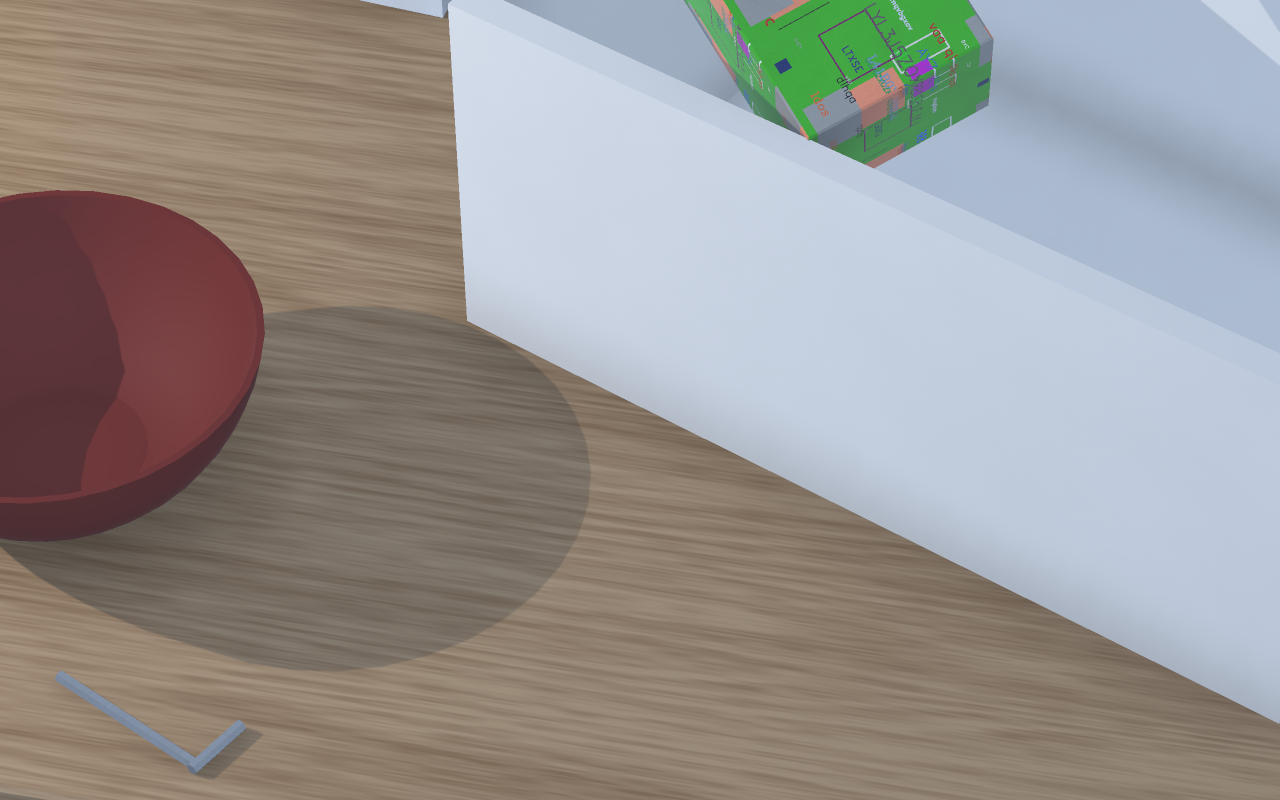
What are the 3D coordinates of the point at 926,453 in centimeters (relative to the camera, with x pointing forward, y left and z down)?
(160.3, -10.9, 2.0)

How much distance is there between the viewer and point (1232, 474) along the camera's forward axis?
1.504m

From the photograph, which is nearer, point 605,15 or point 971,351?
point 971,351

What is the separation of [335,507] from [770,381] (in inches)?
7.07

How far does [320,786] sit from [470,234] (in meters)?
0.253

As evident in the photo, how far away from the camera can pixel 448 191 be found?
178.6 centimetres

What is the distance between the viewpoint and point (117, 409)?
169.3 centimetres

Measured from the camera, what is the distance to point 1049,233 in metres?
1.759

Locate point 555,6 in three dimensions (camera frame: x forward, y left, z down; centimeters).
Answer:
(165.4, 3.3, -15.5)

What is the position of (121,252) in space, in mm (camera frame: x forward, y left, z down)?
(1701, 210, -60)

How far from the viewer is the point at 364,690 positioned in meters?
1.593

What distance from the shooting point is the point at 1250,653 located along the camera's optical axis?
156.0 centimetres

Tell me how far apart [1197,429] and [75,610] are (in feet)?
1.443

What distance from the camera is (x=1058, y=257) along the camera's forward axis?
1507mm

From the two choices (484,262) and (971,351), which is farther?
(484,262)

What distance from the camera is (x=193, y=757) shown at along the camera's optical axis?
1565 mm

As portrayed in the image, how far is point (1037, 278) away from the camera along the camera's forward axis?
1503mm

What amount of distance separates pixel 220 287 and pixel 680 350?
0.186m

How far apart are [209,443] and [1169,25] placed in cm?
44.3

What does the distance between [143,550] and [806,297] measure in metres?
0.280
